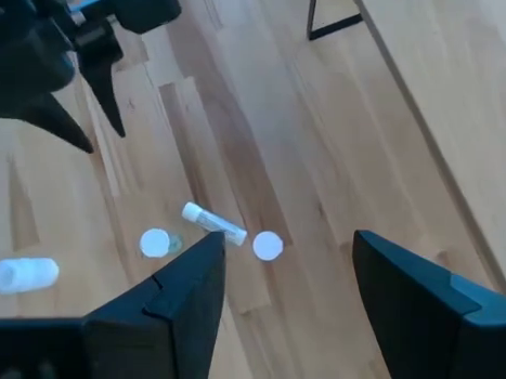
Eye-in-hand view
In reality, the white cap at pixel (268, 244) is 26mm wide.
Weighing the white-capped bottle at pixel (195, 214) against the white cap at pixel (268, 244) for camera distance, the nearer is the white cap.
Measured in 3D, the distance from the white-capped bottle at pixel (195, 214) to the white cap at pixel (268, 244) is 105mm.
